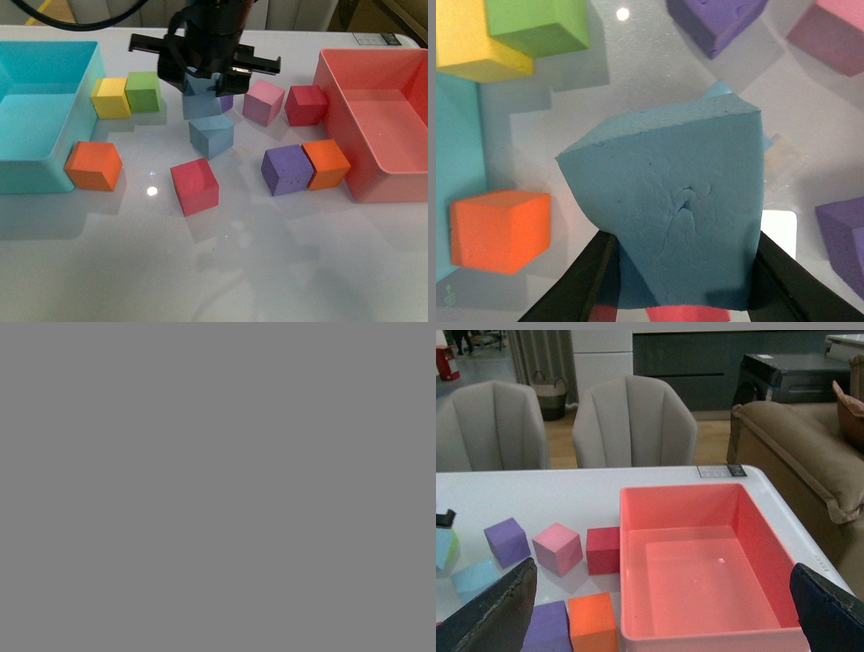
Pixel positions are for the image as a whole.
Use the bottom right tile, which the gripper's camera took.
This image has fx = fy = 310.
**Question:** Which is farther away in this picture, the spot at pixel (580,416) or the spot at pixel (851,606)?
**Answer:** the spot at pixel (580,416)

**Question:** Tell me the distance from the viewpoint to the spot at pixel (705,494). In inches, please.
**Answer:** 24.8 inches

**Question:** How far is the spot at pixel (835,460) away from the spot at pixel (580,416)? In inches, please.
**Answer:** 34.6 inches

